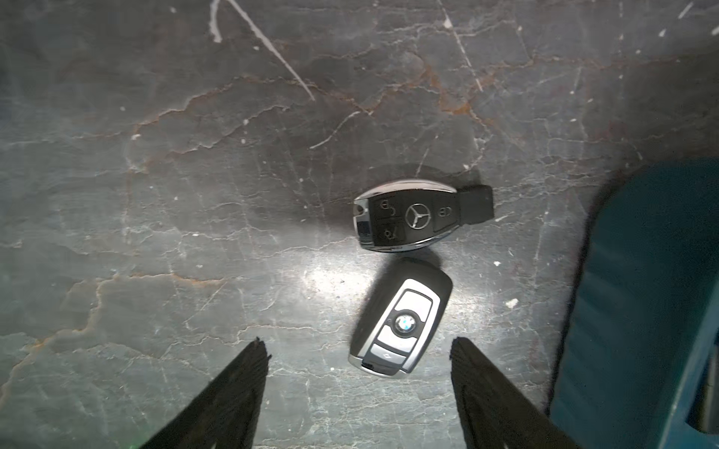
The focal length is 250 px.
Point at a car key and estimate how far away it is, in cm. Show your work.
Location: (408, 212)
Endpoints: (354, 221), (492, 204)
Apparent size = sqrt((492 - 354)**2 + (221 - 204)**2) = 139 px
Real size ~ 7.3 cm
Distance = focal length * real size / apparent size = 250 * 7.3 / 139 = 13.1 cm
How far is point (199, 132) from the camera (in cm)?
13.9
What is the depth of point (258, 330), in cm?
16.3
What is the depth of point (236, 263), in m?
0.15
